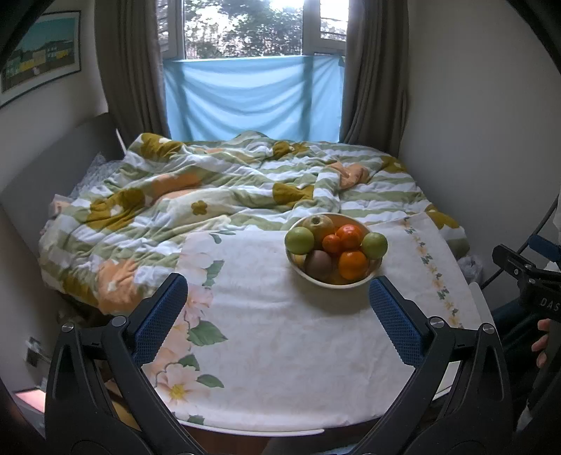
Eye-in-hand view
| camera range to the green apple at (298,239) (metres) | 0.39 |
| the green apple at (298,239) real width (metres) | 0.05 |
